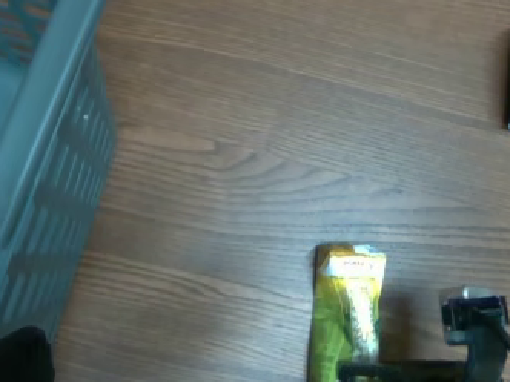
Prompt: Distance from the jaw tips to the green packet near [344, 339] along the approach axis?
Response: Still 25.0 cm.

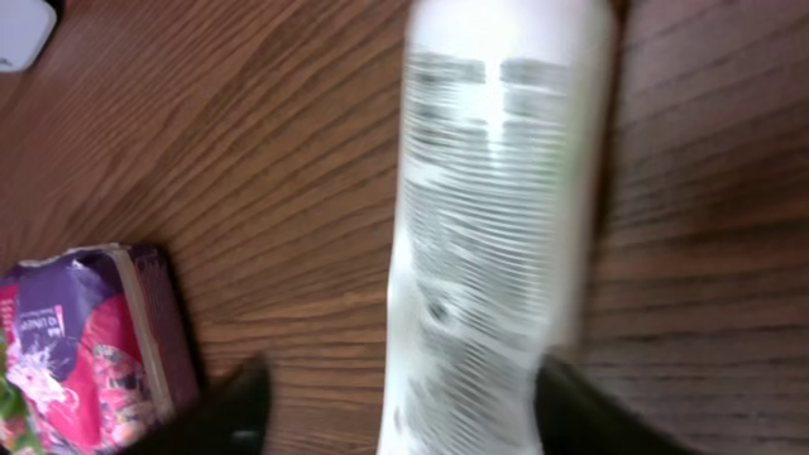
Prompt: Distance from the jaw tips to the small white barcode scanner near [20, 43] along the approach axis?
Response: Still 21.9 cm.

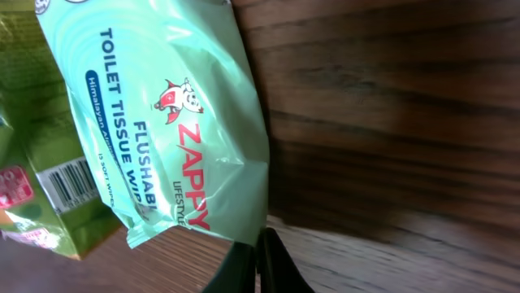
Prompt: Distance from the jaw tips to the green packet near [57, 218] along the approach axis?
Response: Still 1.3 cm.

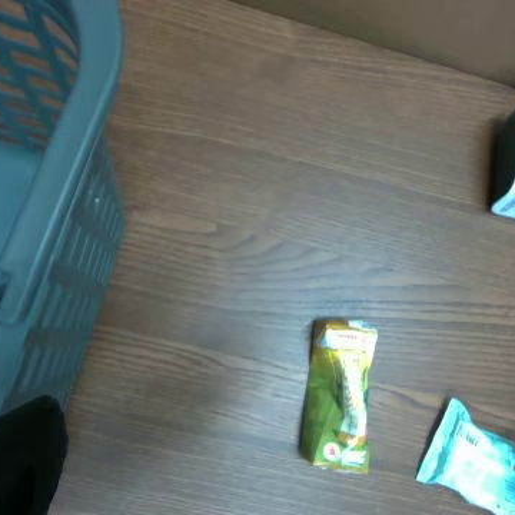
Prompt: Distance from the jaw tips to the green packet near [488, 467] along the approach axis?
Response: Still 24.5 cm.

